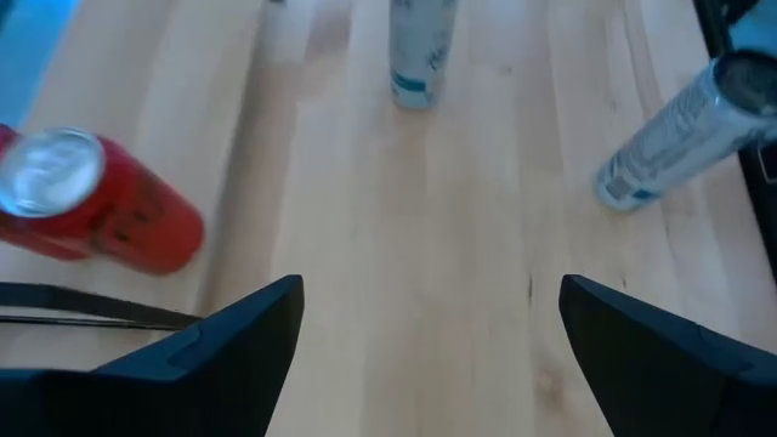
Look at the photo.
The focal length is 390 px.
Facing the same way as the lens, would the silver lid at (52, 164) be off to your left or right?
left

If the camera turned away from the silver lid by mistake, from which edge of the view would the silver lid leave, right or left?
left

